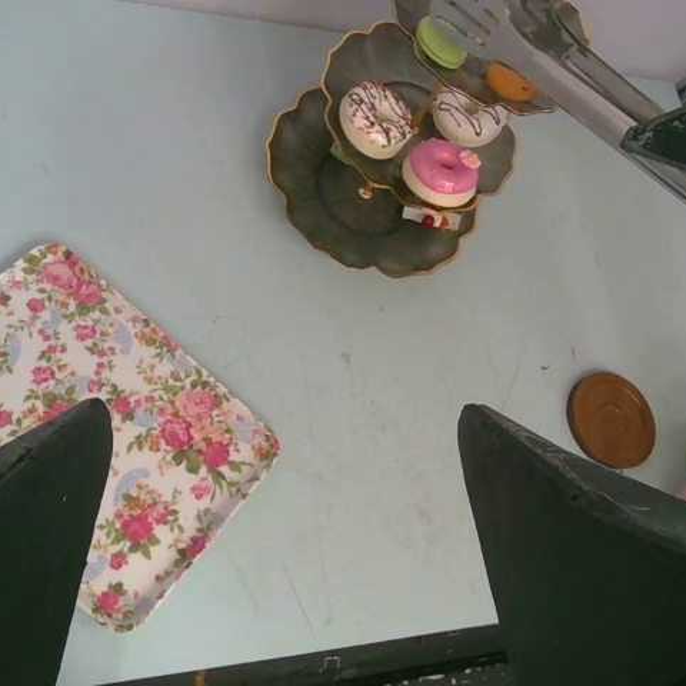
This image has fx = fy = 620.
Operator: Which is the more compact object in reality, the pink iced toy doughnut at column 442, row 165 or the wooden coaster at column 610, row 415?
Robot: The pink iced toy doughnut
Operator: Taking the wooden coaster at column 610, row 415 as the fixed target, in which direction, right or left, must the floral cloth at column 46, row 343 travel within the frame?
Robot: Right
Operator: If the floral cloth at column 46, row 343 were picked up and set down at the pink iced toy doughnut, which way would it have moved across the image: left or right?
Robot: Right
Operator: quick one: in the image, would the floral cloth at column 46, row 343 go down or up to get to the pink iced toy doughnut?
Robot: Up
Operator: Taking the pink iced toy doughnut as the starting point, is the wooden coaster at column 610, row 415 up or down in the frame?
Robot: Down
